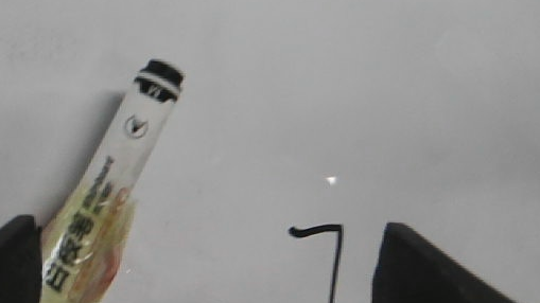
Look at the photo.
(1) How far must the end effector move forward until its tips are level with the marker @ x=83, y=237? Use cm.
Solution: About 3.3 cm
